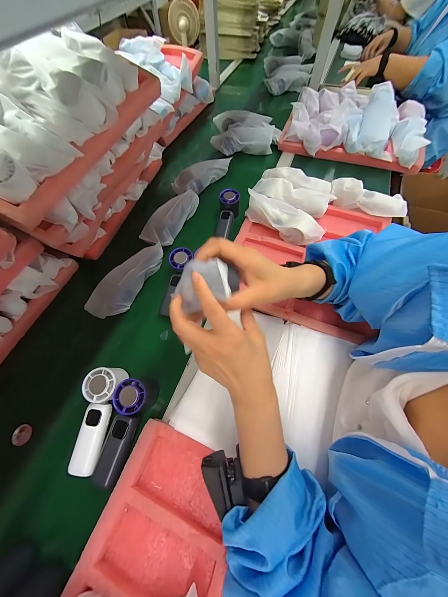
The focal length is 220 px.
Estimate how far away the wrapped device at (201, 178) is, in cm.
63.1
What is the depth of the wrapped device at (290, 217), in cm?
50.2
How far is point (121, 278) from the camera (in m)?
0.446
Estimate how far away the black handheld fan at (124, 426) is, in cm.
34.5
